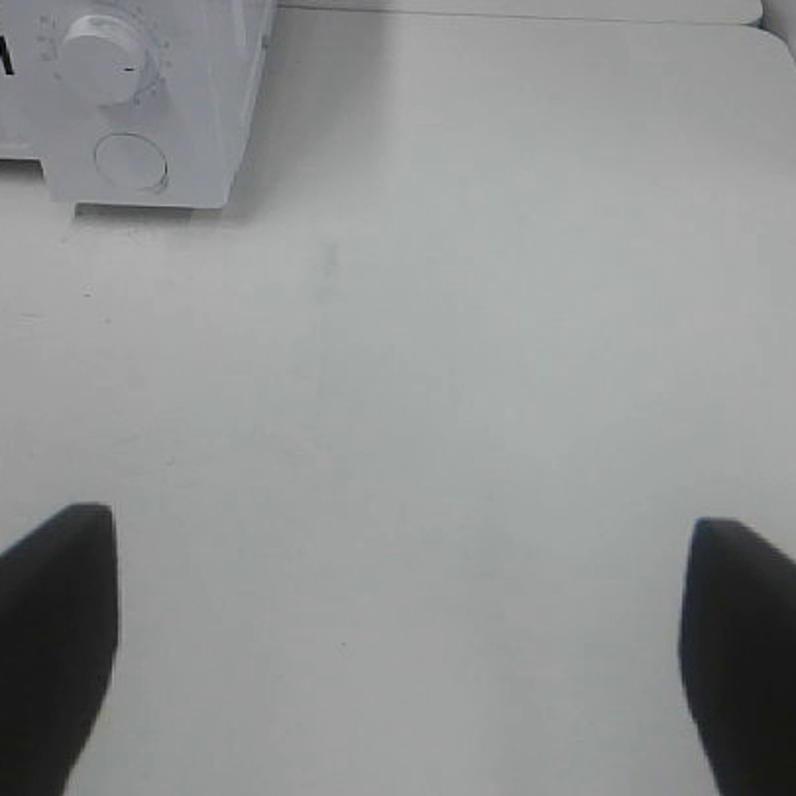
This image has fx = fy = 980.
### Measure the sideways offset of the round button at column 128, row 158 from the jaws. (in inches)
5.2 inches left

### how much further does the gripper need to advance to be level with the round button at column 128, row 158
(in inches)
15.3 inches

